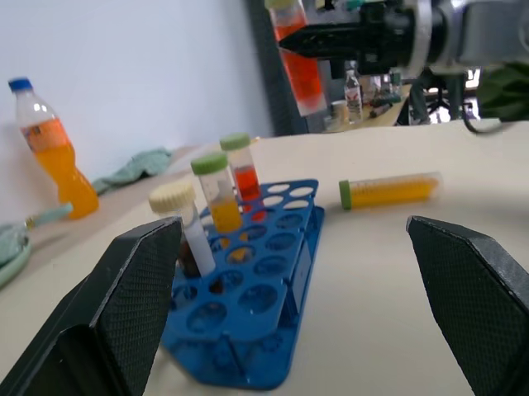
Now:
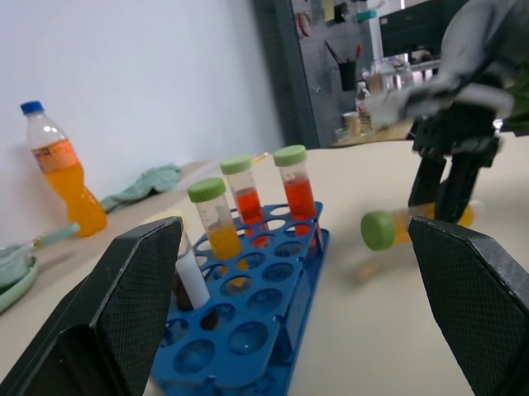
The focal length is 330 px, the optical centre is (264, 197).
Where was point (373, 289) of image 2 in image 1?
[370, 259]
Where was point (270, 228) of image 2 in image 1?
[268, 204]
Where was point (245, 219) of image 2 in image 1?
[244, 196]
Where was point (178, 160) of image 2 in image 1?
[168, 144]
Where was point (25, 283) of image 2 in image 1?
[19, 262]
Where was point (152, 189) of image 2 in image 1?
[143, 172]
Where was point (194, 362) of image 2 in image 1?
[205, 323]
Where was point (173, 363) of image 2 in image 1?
[186, 324]
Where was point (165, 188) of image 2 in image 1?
[157, 171]
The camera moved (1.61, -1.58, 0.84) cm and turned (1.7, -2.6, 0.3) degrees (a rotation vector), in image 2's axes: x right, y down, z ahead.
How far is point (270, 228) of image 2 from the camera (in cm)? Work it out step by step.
In image 1: (268, 204)
Lens distortion: small
Corrected for the turn = (268, 204) rotated by (-1.7, 2.6, -0.3) degrees = (283, 214)
Shift in y = 214 - 228 = -14 px
Pixels from centre = 214 - 197 = 17 px
Depth = (focal length * move down - pixels from centre * move ahead) / shift = (330 * (-1.58) - 17 * 0.84) / (-14) = (-521.4 - 14.28) / (-14) = -535.68 / (-14) = 38.3 cm
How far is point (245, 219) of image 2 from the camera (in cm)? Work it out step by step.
In image 1: (244, 196)
Lens distortion: small
Corrected for the turn = (244, 196) rotated by (-1.7, 2.6, -0.3) degrees = (259, 206)
Shift in x = 259 - 245 = 14 px
Pixels from centre = 259 - 264 = -5 px
Depth = (focal length * move right - pixels from centre * move ahead) / shift = (330 * 1.61 - (-5) * 0.84) / 14 = (531.3 - (-4.2)) / 14 = 535.5 / 14 = 38.2 cm
